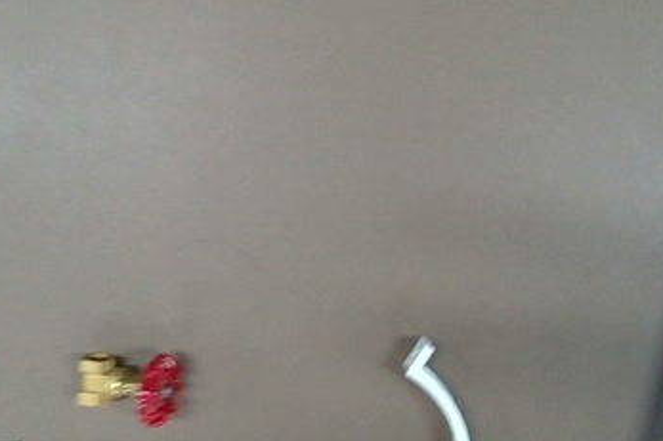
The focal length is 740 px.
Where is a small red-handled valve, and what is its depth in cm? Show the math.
Location: (159, 390)
Edges: (150, 426), (169, 356)
Size in the image = √((169 - 150)² + (426 - 356)²) = 73 px
Real size ≈ 5.0 cm
Depth = focal length × real size / size in the image = 740 × 5.0 / 73 = 50.7 cm
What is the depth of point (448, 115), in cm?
53.9
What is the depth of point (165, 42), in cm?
54.1
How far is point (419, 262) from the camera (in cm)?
54.6
